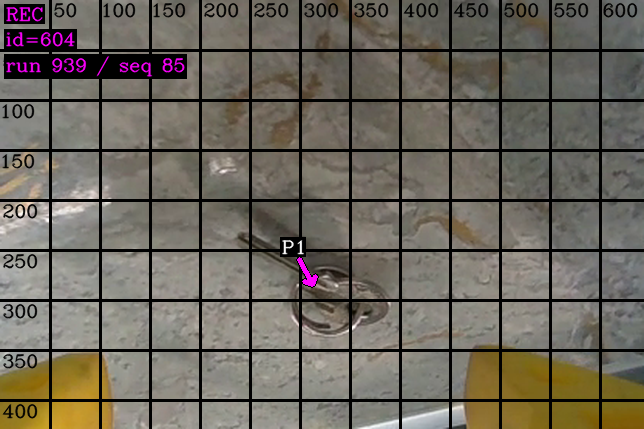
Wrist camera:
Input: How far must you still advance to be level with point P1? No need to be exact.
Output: It's 28 millimeters.
